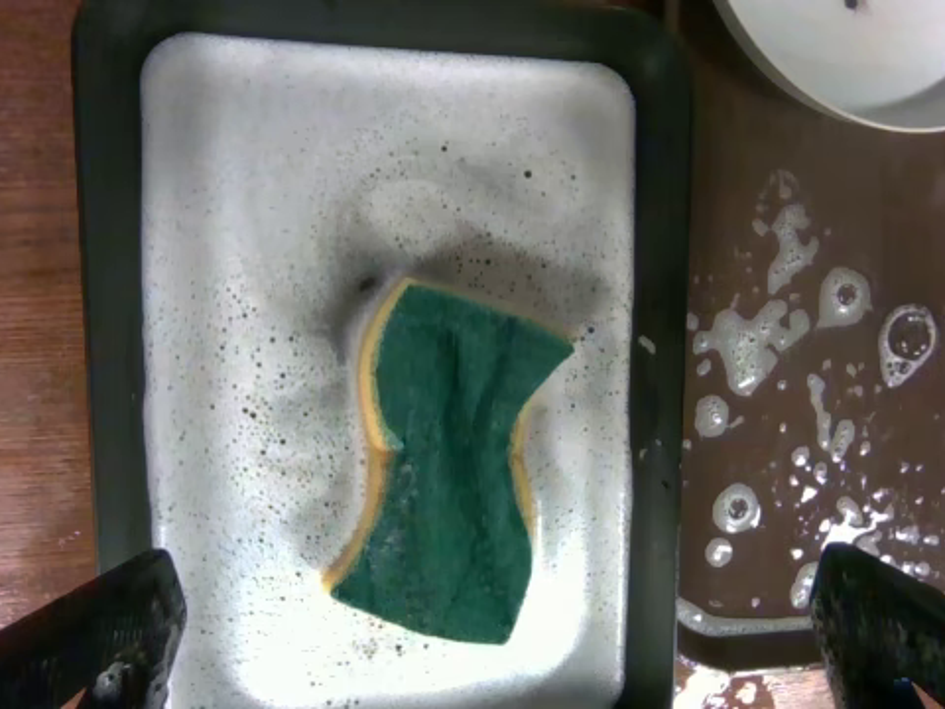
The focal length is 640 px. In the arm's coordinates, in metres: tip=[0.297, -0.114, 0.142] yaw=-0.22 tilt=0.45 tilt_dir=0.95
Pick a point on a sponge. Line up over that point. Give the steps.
Sponge: at (457, 361)
Where the gripper would land: (433, 438)
Gap right in the picture ≈ 0.009 m
Gap up in the picture ≈ 0.026 m
Picture right, in the arm's axes = (cos(yaw), sin(yaw)) = (cos(-0.22), sin(-0.22)) = (0.976, -0.218)
Picture up, in the arm's axes = (-sin(yaw), cos(yaw)) = (0.218, 0.976)
Move = gap right × picture right + gap up × picture up = 0.009 × (0.976, -0.218) + 0.026 × (0.218, 0.976) = (0.014, 0.023) m
Target = tip + move = (0.297, -0.114) + (0.014, 0.023) = (0.311, -0.091) m
Distance to move = √(0.014² + 0.023²) = 0.027 m
Lined up before moving (within 0.02 m)? 0.027 ≥ 0.02, so no
